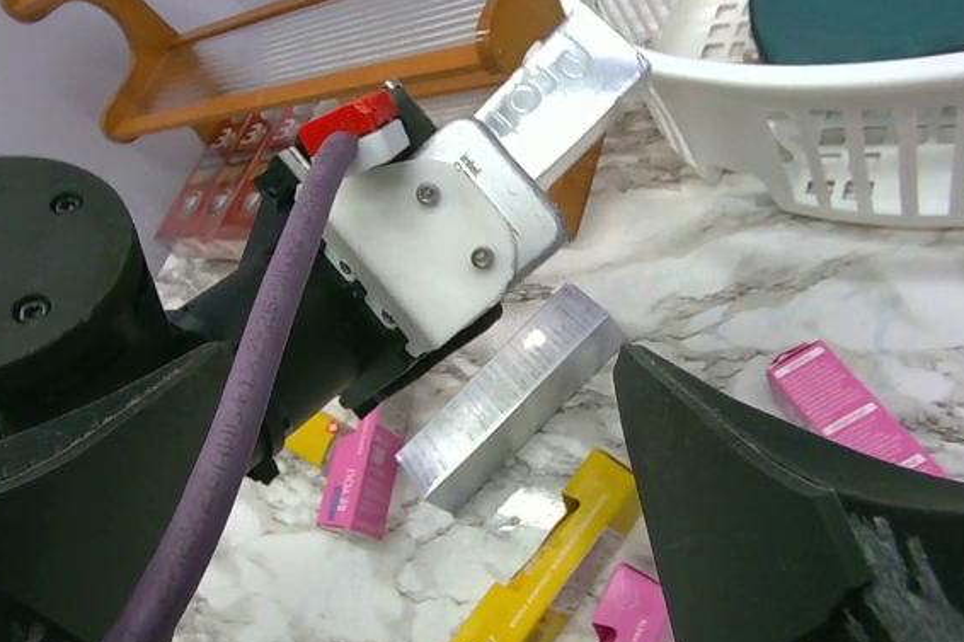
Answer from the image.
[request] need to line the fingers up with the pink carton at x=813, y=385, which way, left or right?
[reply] right
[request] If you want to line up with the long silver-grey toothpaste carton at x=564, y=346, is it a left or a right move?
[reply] right
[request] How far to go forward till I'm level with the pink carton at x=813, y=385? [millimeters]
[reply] about 94 mm
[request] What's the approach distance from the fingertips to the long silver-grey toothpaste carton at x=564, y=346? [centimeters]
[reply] about 16.0 cm
